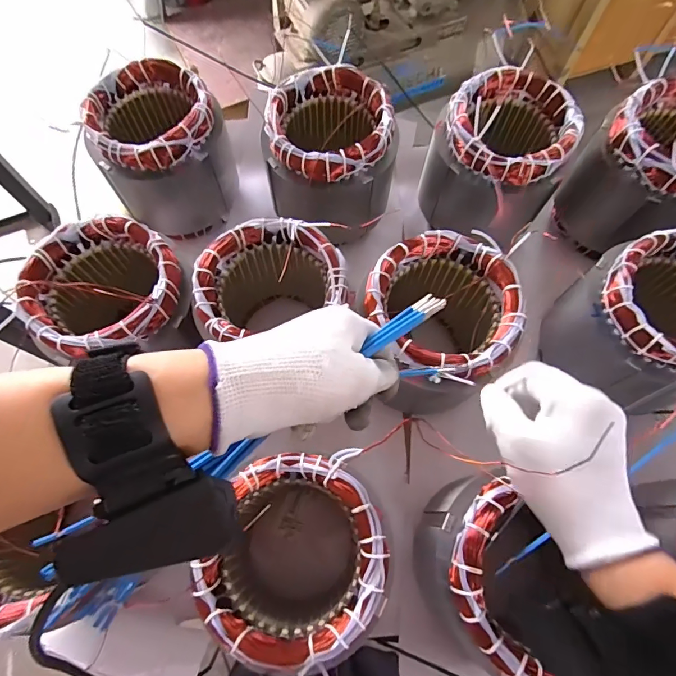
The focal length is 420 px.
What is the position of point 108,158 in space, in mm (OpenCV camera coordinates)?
(-252, -196, 452)

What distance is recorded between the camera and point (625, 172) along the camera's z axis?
18.44 inches

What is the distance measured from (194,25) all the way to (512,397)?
239.5cm

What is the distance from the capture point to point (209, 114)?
1.528 ft

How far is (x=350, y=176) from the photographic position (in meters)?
0.457

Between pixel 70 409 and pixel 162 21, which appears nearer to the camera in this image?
pixel 70 409

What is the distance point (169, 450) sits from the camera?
0.173 meters

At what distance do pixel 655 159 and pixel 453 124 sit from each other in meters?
0.206

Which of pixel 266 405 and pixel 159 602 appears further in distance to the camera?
pixel 159 602

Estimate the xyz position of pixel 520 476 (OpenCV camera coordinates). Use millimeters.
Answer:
(109, 83, 250)

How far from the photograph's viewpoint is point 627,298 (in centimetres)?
37.6

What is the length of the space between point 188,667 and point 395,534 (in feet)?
0.754

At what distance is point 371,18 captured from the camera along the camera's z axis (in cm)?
139.6

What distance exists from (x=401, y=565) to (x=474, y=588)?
0.515 ft

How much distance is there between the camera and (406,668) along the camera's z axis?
1.236 feet

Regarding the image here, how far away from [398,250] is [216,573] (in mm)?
302

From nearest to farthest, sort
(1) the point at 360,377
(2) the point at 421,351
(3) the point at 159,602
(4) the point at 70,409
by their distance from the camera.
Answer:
(4) the point at 70,409, (1) the point at 360,377, (2) the point at 421,351, (3) the point at 159,602

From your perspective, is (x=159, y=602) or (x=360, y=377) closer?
(x=360, y=377)

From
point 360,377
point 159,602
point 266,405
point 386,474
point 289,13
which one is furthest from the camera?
point 289,13

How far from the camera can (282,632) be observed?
297mm

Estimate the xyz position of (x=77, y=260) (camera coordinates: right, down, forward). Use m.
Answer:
(-0.265, -0.078, 0.418)

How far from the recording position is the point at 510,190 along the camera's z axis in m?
0.473

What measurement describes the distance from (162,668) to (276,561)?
0.133 meters
